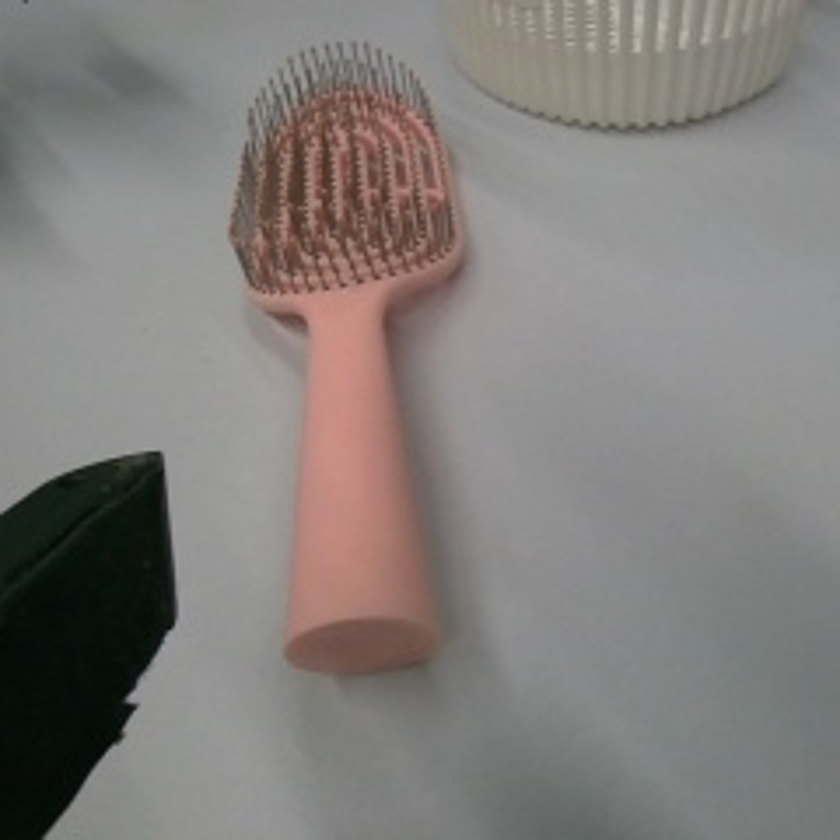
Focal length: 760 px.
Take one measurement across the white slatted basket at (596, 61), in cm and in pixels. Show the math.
True size ≈ 12.4 cm
Edge pixels: (460, 64), (785, 64)
Size in the image = 785 − 460 = 325 px
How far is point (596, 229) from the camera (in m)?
0.25
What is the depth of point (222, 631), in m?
0.17
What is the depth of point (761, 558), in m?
0.17
